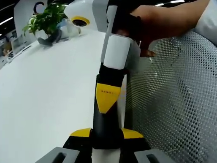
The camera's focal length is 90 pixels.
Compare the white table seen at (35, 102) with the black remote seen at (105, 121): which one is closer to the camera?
black remote
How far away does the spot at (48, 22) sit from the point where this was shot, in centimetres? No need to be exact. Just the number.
40
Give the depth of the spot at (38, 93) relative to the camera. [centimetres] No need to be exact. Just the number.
17
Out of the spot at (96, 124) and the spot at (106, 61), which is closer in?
spot at (106, 61)
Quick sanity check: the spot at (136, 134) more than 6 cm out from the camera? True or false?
True
